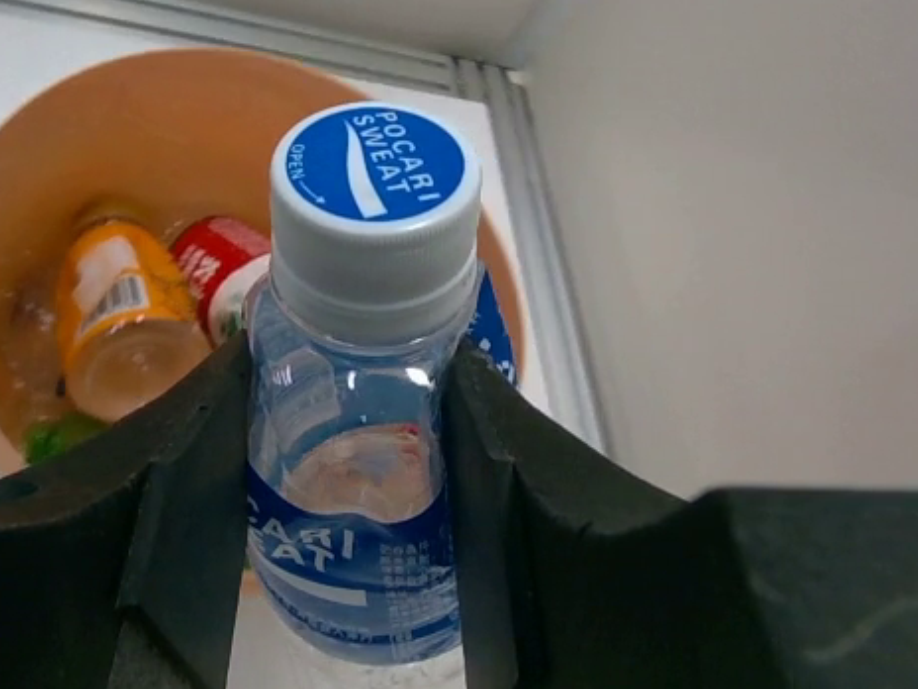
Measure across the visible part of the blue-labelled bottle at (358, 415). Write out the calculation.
Physical span ≈ 3.1 cm
Endpoints: (254, 411), (440, 419)
Span in the image = sqrt((440 - 254)^2 + (419 - 411)^2) = 186 px
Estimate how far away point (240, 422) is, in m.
0.12
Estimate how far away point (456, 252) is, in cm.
11.0
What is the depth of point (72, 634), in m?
0.06
